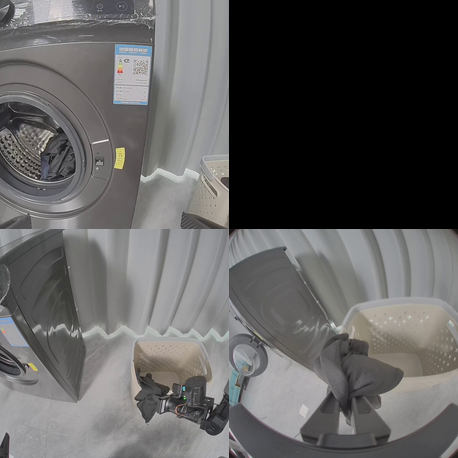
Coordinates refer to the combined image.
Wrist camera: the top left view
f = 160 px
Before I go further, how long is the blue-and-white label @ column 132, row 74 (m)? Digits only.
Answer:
0.11
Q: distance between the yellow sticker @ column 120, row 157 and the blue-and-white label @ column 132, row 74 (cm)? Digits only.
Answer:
18
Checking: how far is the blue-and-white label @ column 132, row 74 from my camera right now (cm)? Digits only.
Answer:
28
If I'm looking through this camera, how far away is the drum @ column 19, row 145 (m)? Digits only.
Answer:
0.70
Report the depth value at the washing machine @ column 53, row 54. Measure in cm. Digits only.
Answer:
27
